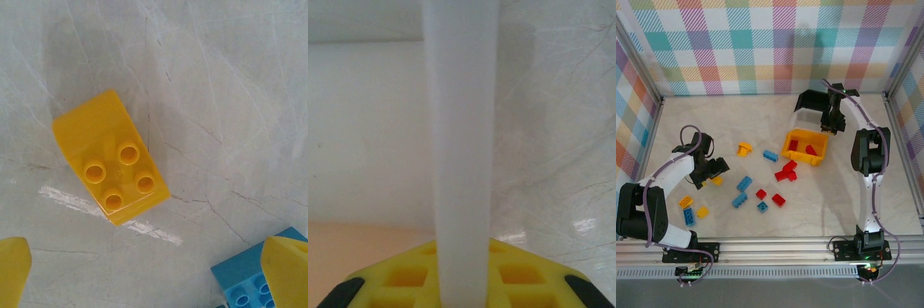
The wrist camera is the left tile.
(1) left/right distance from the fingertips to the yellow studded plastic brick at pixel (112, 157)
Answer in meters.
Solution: Left 0.014 meters
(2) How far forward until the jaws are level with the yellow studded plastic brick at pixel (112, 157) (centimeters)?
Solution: 2.8 centimeters
